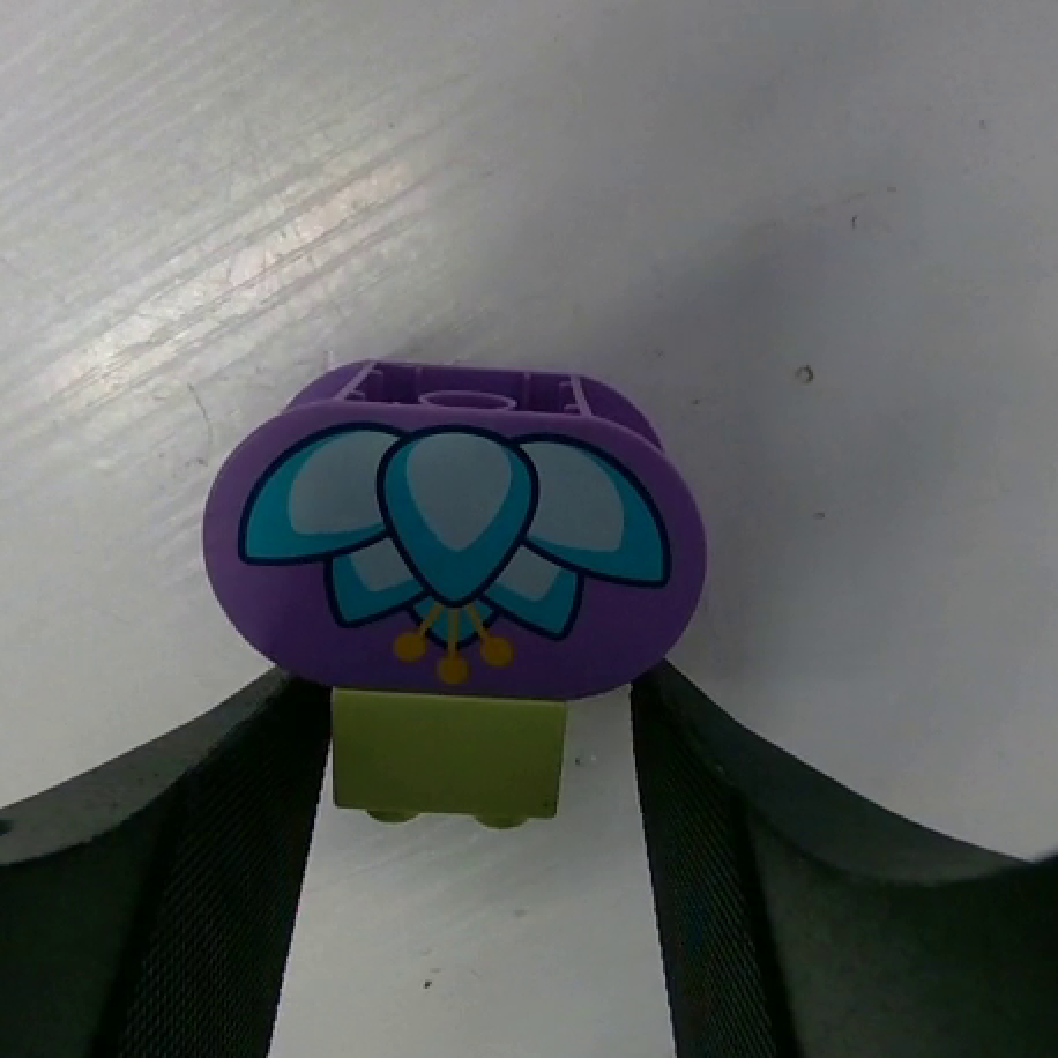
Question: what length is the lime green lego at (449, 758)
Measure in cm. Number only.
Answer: 3

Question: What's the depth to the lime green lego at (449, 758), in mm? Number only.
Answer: 119

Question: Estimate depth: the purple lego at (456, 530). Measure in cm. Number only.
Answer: 11

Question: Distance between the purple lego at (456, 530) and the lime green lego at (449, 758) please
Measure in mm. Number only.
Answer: 32

